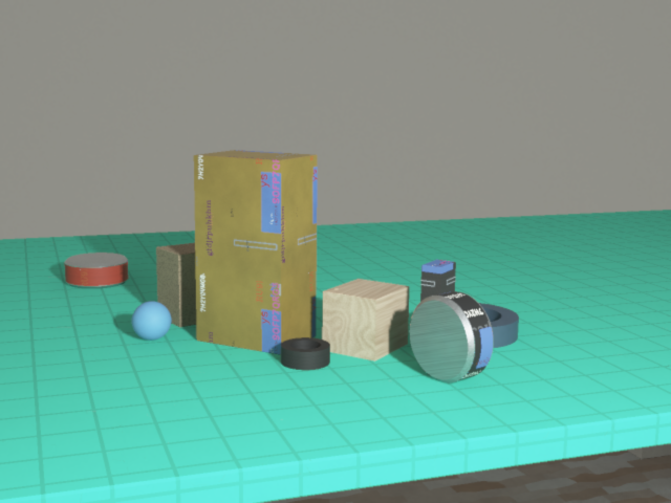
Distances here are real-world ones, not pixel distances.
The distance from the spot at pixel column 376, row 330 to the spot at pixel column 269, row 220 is 15.8 centimetres.
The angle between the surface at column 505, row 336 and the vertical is 0°.
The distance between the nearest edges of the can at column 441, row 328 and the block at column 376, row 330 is 4.4 centimetres.
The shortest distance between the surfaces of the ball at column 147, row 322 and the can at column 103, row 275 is 23.9 centimetres.
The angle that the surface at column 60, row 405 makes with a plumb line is 90°.
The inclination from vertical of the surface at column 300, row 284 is 0°.
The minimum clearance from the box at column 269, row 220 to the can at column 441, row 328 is 13.7 centimetres.
